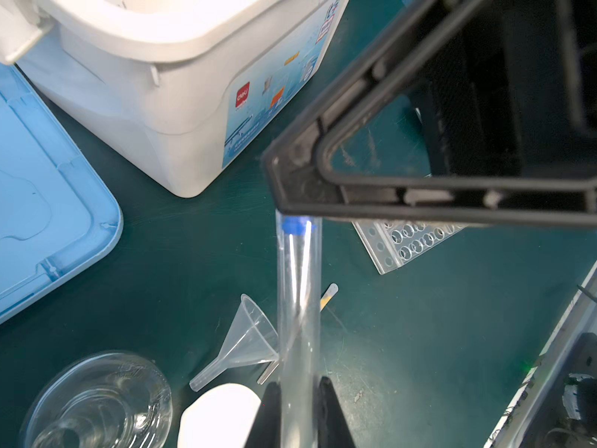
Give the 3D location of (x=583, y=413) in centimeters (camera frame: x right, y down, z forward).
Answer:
(32.9, 20.3, 27.8)

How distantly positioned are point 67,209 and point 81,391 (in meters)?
0.143

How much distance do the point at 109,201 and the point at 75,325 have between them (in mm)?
98

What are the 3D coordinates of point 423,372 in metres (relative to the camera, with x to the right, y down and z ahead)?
(0.134, 0.148, 0.261)

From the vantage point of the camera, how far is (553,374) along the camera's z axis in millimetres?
302

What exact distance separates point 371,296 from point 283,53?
22.9 centimetres

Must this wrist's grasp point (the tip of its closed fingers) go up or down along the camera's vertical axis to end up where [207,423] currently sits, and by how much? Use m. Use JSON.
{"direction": "down", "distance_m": 0.084}

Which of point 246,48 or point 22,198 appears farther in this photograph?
point 22,198

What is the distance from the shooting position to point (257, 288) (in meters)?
0.240

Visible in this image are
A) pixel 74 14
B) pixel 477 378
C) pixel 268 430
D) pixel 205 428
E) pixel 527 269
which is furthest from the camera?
pixel 527 269

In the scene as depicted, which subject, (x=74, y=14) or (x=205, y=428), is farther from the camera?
(x=205, y=428)

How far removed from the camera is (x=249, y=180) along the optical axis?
27.6cm

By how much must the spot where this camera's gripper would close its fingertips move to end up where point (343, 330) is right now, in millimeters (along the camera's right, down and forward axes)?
(47, 45, 160)

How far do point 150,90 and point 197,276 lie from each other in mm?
149

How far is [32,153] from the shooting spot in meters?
0.219

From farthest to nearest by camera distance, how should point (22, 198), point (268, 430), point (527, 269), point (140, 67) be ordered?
point (527, 269) > point (22, 198) > point (140, 67) > point (268, 430)

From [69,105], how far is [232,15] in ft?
0.629

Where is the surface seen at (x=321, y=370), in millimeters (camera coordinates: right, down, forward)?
(22, 130, 232)

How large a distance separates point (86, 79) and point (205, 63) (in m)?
0.083

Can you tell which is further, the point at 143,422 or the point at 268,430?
the point at 143,422

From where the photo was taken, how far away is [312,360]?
2.81 inches

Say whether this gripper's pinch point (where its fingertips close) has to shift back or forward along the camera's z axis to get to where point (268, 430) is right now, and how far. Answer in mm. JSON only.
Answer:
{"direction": "back", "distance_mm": 25}

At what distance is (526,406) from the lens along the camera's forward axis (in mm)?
280

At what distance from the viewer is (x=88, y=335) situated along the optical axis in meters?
0.190

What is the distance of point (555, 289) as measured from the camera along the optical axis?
1.185 ft

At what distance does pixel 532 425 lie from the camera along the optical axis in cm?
27.2

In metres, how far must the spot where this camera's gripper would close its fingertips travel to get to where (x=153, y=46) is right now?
0.129
